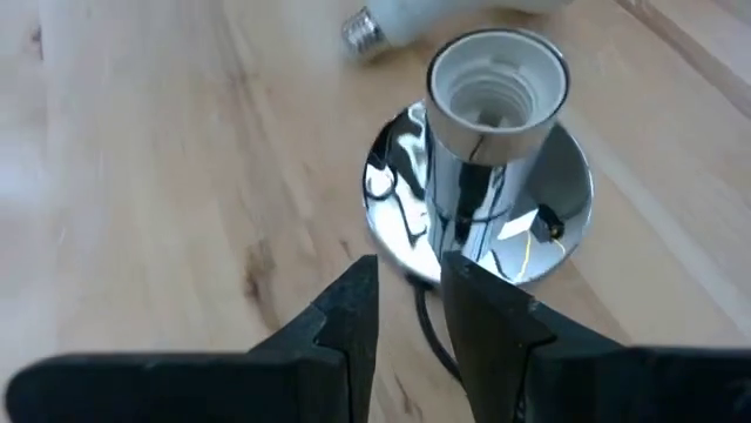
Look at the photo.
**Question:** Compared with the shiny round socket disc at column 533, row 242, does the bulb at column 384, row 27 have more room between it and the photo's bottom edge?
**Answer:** yes

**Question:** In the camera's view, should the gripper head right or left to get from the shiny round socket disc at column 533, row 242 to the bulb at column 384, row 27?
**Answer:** left

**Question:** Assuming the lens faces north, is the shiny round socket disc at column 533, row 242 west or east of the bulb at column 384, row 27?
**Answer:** east

